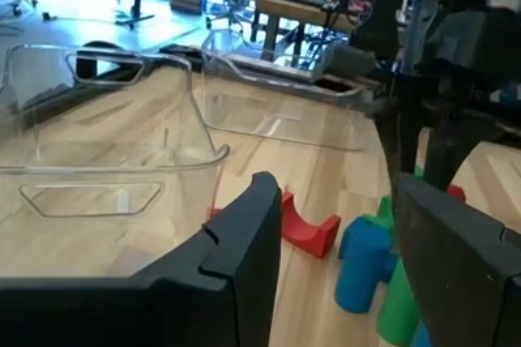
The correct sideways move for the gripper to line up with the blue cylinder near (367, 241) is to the right.
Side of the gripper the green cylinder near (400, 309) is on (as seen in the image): right
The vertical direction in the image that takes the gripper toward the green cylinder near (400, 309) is down.
